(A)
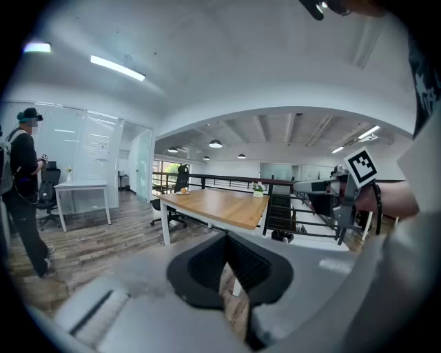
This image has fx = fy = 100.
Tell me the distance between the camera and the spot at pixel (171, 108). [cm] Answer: 259
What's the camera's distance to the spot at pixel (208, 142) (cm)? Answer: 669
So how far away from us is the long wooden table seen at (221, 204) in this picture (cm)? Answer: 87
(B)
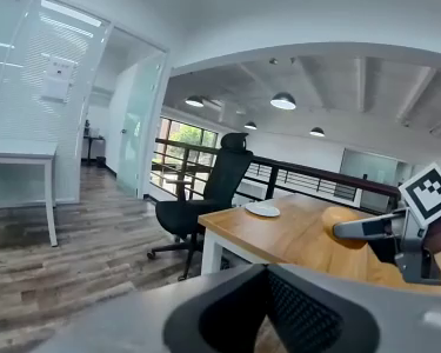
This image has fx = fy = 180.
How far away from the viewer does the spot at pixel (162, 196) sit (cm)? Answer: 278
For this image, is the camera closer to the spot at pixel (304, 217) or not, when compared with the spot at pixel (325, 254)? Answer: nope
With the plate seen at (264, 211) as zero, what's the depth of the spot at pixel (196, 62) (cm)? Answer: 156
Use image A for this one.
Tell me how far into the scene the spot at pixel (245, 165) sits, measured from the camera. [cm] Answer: 692
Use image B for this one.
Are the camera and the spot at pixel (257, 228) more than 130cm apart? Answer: nope
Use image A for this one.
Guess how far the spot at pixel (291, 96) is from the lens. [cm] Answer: 116
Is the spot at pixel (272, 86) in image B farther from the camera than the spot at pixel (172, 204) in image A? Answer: yep
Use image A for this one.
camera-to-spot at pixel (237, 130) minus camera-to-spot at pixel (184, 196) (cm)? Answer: 418
